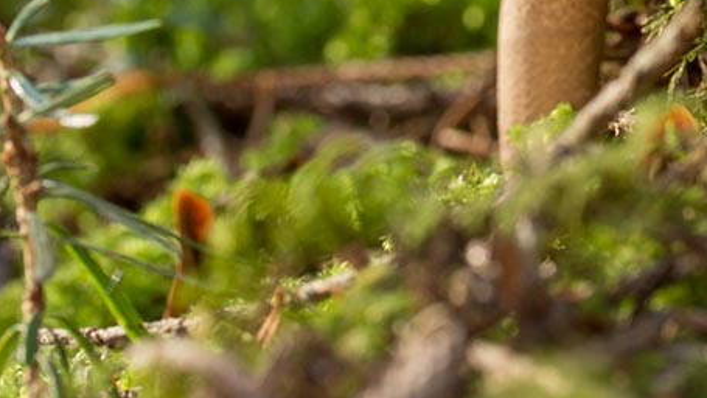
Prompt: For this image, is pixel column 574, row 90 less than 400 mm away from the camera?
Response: Yes.

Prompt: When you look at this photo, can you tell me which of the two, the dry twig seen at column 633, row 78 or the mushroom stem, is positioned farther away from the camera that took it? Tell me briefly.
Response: That's the mushroom stem.

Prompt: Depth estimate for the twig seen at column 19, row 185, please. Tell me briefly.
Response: Estimated at 284 mm.

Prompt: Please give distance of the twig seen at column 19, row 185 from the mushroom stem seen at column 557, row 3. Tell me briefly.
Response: It's about 118 mm.

